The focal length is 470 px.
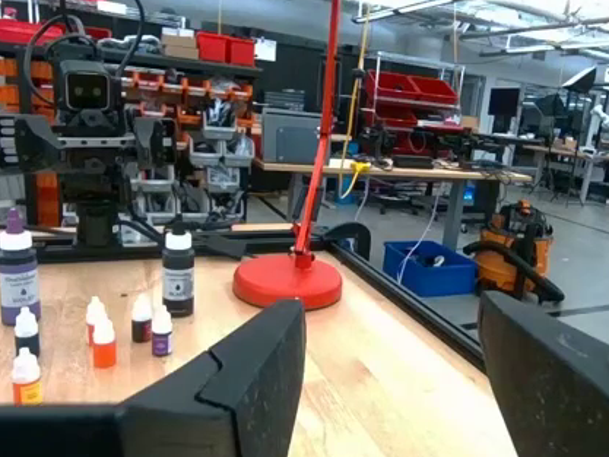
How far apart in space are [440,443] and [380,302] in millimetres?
278

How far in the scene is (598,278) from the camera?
353.3cm

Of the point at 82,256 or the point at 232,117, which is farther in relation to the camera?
the point at 232,117

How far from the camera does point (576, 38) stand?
534.7 centimetres

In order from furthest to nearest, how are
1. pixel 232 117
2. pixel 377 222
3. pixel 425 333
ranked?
1. pixel 377 222
2. pixel 232 117
3. pixel 425 333

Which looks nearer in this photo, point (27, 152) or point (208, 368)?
point (208, 368)

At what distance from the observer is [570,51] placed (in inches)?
216.36

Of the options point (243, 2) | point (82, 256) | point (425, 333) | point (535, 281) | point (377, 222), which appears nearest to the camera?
point (425, 333)

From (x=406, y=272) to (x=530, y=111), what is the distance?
11.501ft

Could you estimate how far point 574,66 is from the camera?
5.63m

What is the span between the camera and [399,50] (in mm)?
5554

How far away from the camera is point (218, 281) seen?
0.67 meters

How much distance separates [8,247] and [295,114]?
210.8cm

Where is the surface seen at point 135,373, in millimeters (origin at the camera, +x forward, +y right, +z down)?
(438, -151, 130)

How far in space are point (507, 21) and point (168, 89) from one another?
466.6cm

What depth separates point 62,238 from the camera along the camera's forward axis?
74.1 centimetres

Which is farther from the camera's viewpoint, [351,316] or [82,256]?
[82,256]

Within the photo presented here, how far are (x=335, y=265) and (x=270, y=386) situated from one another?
2.313ft

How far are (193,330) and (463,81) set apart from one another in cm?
580.4

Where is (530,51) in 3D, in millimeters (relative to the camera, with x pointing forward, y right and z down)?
(5451, 2740, -2139)

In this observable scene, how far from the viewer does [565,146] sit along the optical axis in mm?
5335

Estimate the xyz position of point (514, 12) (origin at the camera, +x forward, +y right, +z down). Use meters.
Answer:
(5.353, 2.493, -2.562)

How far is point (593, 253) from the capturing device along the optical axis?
4.20 meters
